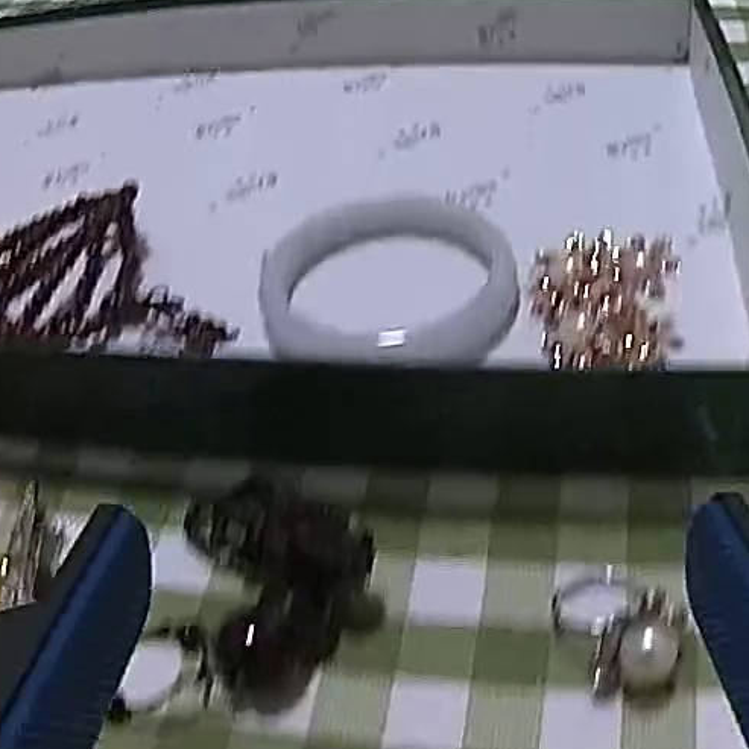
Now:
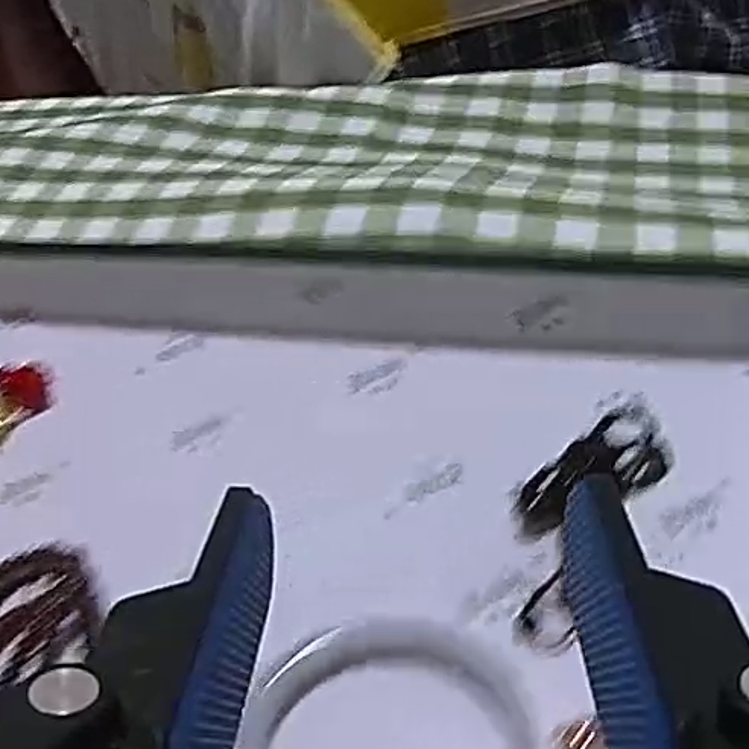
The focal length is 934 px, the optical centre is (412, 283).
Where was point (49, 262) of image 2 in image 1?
[76, 22]
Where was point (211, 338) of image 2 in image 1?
[222, 73]
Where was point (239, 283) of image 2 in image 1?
[245, 23]
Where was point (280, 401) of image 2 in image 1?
[284, 101]
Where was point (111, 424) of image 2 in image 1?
[139, 129]
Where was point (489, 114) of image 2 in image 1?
out of view
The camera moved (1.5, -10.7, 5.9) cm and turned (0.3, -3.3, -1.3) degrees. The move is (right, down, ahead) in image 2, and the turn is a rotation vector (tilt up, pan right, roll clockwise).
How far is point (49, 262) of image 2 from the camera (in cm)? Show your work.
Match in image 1: (76, 22)
Lens distortion: too large to triangulate
Estimated depth ≈ 32.7 cm
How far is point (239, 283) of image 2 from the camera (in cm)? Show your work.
Match in image 1: (245, 23)
Lens distortion: too large to triangulate
Estimated depth ≈ 31.3 cm
